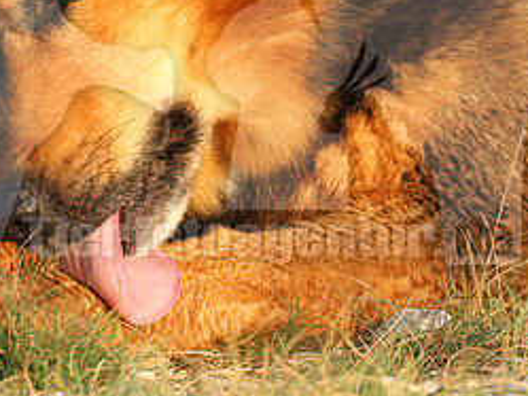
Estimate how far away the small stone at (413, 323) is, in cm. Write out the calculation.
Opposite edges: (378, 326), (452, 317)
Physical span ≈ 19.1 cm
Span in the image = sqrt((452 - 378)^2 + (326 - 317)^2) = 75 px
Focal length ≈ 1130 px
Distance from the camera = focal length * physical span / span in the image = 1130 * 19.1 / 75 = 287.8 cm
